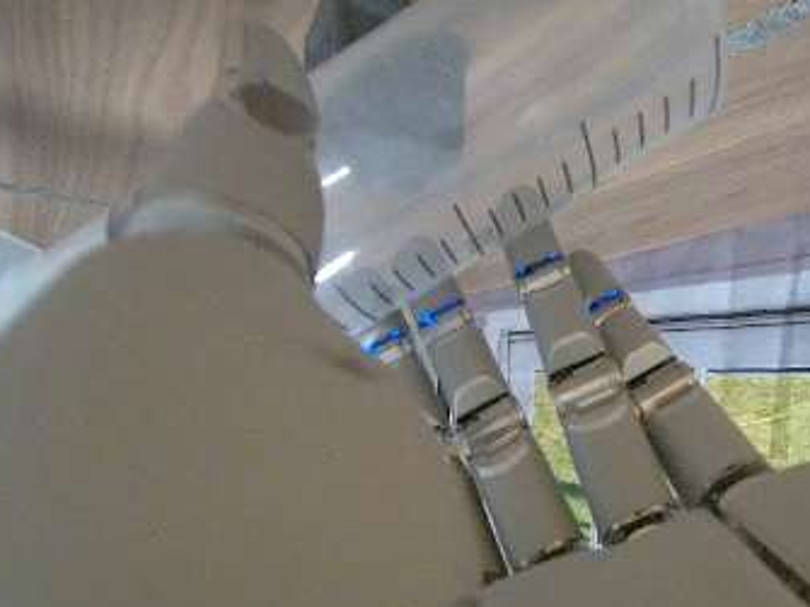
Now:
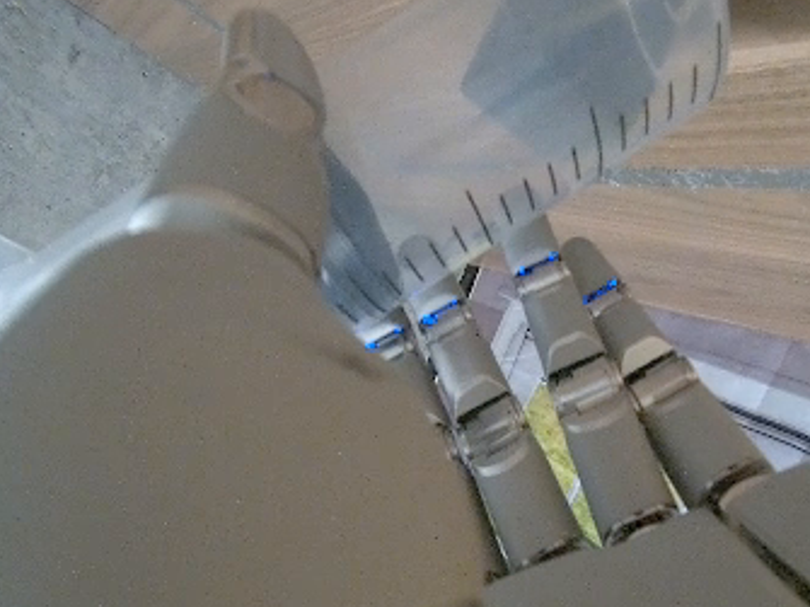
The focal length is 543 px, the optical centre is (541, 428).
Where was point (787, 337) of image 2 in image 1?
[729, 228]
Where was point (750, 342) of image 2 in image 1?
[700, 249]
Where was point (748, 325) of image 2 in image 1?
[691, 235]
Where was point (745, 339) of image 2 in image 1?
[695, 248]
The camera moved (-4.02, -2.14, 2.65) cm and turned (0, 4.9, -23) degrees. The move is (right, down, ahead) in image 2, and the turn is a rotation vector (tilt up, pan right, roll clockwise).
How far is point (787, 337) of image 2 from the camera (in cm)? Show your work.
In image 1: (729, 228)
Lens distortion: small, but non-square pixels can throw off triangulation
Depth by eye ~ 50.5 cm
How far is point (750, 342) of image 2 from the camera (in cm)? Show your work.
In image 1: (700, 249)
Lens distortion: small, but non-square pixels can throw off triangulation
Depth by eye ~ 53.5 cm
